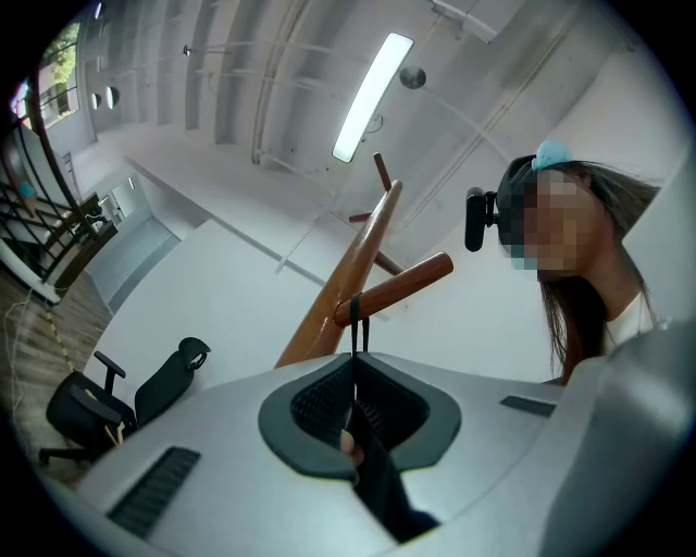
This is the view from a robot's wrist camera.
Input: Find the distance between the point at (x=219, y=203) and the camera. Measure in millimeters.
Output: 1474mm
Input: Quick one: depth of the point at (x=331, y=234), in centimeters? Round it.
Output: 192cm
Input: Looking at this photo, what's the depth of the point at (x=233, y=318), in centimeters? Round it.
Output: 106cm
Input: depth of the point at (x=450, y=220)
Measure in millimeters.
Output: 1611mm
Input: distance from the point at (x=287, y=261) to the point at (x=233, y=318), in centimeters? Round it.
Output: 68cm
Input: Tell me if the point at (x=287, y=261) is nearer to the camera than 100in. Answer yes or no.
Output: yes
